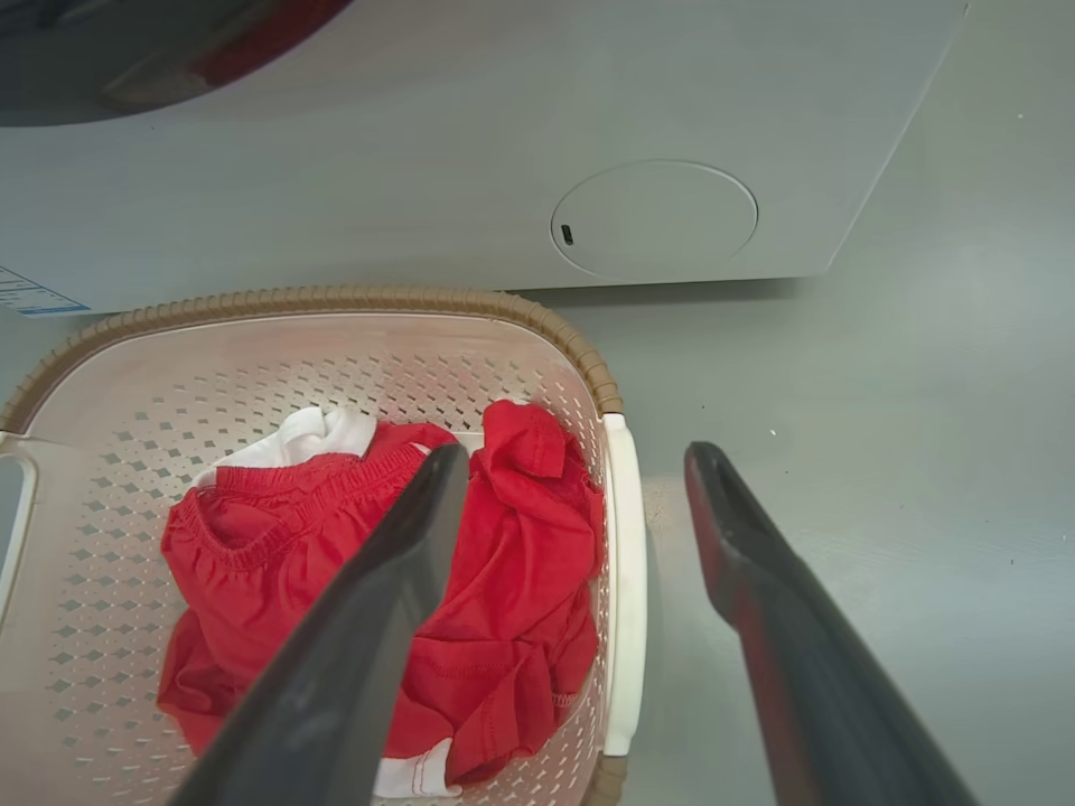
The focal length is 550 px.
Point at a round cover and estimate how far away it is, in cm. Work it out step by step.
Position in the image: (654, 219)
Opposite edges: (550, 221), (758, 221)
Size in the image = 758 - 550 = 208 px
Actual size ~ 11.0 cm
Distance = focal length * actual size / size in the image = 550 * 11.0 / 208 = 29.1 cm
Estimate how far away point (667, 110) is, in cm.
23.1
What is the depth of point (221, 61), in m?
0.18
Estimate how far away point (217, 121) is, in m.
0.24
